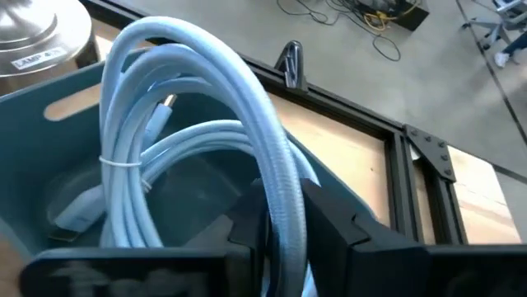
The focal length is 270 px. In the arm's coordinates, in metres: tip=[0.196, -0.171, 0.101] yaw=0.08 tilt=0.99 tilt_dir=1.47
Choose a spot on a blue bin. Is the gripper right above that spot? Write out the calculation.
Blue bin: at (49, 108)
Where the gripper would land: (234, 257)
Error right in the picture ≈ -0.129 m
Error up in the picture ≈ 0.060 m
Picture right, in the arm's axes = (cos(yaw), sin(yaw)) = (cos(0.08), sin(0.08)) = (0.997, 0.080)
Picture up, in the arm's axes = (-sin(yaw), cos(yaw)) = (-0.080, 0.997)
Move = error right × picture right + error up × picture up = -0.129 × (0.997, 0.080) + 0.060 × (-0.080, 0.997) = (-0.133, 0.049) m
Target = tip + move = (0.196, -0.171) + (-0.133, 0.049) = (0.063, -0.122) m
Distance to move = √((-0.133)² + 0.049²) = 0.142 m
Lined up (within 0.02 m)? 0.142 ≥ 0.02, so no
